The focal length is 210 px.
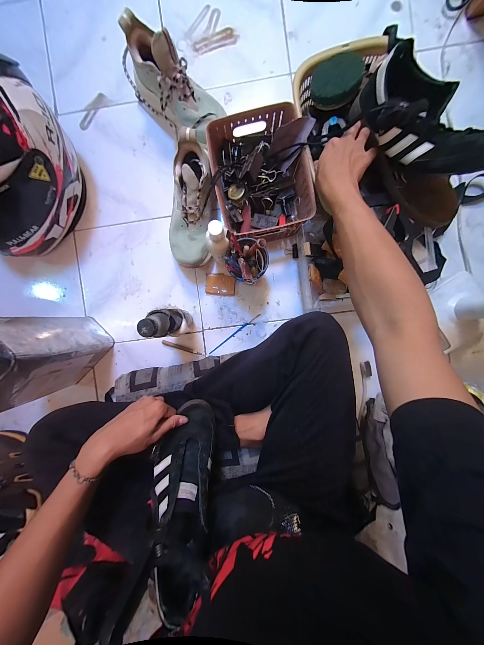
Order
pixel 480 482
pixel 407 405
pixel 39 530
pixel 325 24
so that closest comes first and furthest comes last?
pixel 480 482 → pixel 407 405 → pixel 39 530 → pixel 325 24

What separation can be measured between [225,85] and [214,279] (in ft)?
1.575

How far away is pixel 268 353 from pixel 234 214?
13.16 inches

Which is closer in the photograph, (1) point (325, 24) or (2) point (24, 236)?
(2) point (24, 236)

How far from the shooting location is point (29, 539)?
25.6 cm

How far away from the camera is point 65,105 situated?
1.780 feet

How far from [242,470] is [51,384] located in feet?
1.493

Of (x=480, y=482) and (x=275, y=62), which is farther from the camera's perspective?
(x=275, y=62)

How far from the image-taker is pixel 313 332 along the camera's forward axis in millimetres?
374

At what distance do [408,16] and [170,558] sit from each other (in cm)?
116.4

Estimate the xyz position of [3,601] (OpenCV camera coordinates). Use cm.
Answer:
(-26.5, 31.0, 23.3)

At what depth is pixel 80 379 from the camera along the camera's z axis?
54.6cm

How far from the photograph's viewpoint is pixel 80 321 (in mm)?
508

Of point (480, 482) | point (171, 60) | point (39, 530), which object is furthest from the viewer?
point (171, 60)

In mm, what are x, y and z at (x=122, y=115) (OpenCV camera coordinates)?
(-307, -534, 540)

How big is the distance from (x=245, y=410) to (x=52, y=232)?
1.986 ft

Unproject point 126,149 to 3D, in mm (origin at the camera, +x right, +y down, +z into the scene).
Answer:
(-296, -442, 535)

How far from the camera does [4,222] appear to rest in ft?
1.467

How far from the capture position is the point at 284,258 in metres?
0.527

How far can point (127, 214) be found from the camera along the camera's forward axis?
54.0 centimetres

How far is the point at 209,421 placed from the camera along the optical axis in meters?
0.403

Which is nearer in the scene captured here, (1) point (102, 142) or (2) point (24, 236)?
(2) point (24, 236)

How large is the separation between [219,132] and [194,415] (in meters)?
0.588
